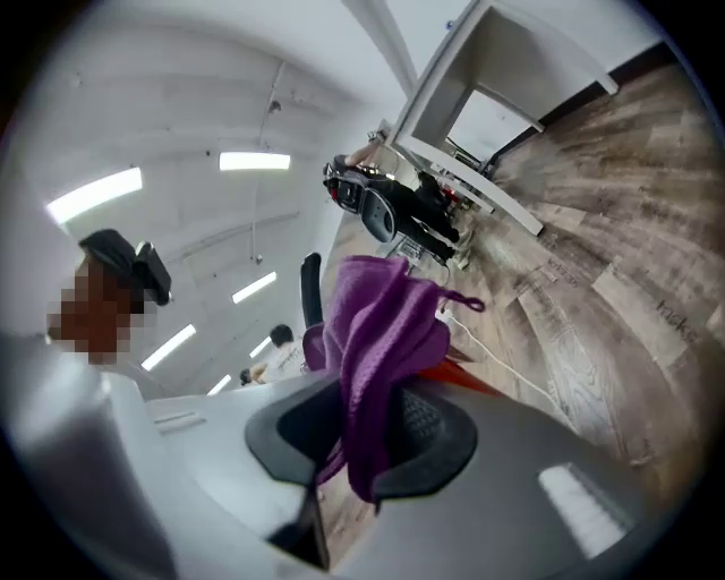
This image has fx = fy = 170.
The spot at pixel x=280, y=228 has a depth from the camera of 4.01 metres.
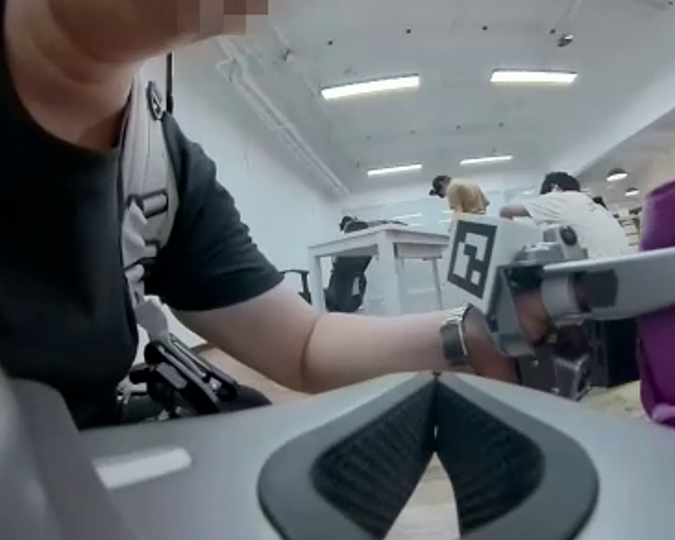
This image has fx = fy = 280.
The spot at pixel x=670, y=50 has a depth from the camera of 1.10 metres.
